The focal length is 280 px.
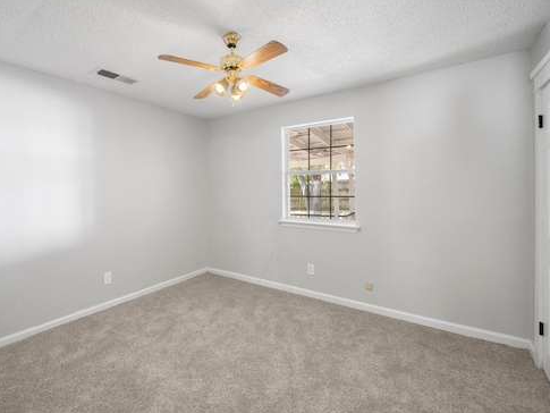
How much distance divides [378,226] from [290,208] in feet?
4.00

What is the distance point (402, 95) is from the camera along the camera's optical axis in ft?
9.75

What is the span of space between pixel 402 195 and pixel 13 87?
12.8 feet

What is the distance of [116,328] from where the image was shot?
106 inches

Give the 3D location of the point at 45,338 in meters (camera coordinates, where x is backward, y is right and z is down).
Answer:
(-2.45, -2.12, 1.22)

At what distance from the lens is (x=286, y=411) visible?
1.78 metres

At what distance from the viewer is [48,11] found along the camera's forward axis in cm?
164

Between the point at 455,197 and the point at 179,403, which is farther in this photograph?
the point at 455,197

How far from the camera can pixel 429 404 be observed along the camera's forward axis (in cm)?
190

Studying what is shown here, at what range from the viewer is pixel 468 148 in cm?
270

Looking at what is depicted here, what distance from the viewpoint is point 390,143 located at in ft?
10.0

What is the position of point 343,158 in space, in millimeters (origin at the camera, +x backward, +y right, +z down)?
(-3792, 882, -649)

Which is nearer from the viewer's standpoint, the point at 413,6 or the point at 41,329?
the point at 413,6

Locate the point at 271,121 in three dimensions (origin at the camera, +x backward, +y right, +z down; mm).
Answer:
(-3825, -64, -1172)

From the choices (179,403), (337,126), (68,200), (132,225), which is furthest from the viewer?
(337,126)

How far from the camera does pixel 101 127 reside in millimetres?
3040

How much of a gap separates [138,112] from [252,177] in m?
1.73

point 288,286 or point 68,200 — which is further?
point 288,286

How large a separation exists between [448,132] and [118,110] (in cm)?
358

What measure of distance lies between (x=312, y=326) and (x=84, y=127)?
3213 millimetres

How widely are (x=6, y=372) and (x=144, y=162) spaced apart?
241 centimetres

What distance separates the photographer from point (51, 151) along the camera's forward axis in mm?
2626

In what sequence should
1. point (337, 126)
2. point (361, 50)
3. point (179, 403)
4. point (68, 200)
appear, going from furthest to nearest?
point (337, 126)
point (68, 200)
point (361, 50)
point (179, 403)
